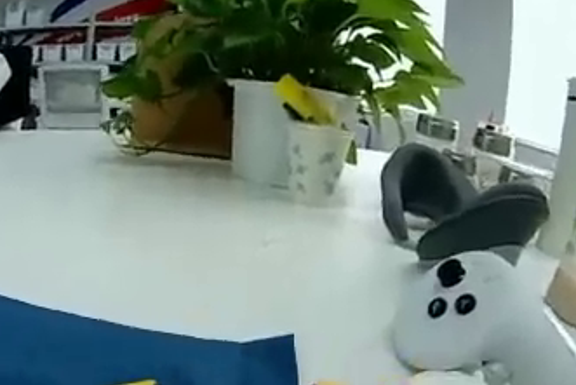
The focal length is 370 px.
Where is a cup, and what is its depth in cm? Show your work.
Location: (317, 147)
Opposite edges: (290, 161), (344, 163)
Apparent size = √((344 - 290)² + (163 - 161)²) = 54 px
Real size ≈ 5.9 cm
Depth = focal length × real size / apparent size = 370 × 5.9 / 54 = 40.4 cm
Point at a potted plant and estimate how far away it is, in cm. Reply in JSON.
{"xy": [321, 11], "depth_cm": 35.0}
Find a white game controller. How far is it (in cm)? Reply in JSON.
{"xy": [468, 316], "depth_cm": 12.9}
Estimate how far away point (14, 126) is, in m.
0.852
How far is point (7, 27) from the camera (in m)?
3.935
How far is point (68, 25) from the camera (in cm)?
426.3
